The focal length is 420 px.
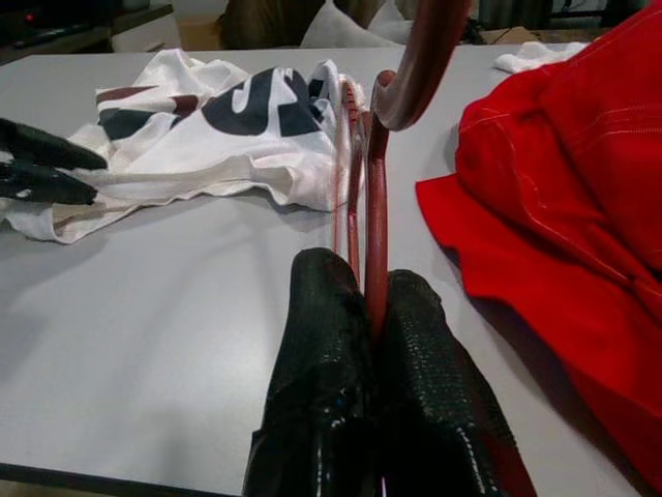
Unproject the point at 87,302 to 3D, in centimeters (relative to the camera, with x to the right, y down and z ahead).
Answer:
(-14.3, 3.4, 24.8)

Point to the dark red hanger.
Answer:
[374, 155]

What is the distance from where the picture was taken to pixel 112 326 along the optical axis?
232 millimetres

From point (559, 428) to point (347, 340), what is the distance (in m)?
0.151

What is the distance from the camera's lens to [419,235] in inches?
10.98

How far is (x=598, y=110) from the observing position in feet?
0.852

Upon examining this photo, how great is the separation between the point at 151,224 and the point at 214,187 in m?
0.057

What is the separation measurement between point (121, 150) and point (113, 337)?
182 millimetres

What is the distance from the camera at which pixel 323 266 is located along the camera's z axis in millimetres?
84

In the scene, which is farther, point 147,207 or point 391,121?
point 147,207

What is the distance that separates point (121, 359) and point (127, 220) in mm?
134

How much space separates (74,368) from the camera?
0.213 metres

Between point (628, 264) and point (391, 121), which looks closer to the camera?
point (391, 121)

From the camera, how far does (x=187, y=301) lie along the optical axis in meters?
0.242

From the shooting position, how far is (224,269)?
10.32 inches

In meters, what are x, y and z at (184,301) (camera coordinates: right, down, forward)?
(-0.083, 0.032, 0.242)

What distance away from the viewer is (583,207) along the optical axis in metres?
0.254

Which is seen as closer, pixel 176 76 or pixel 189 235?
pixel 189 235
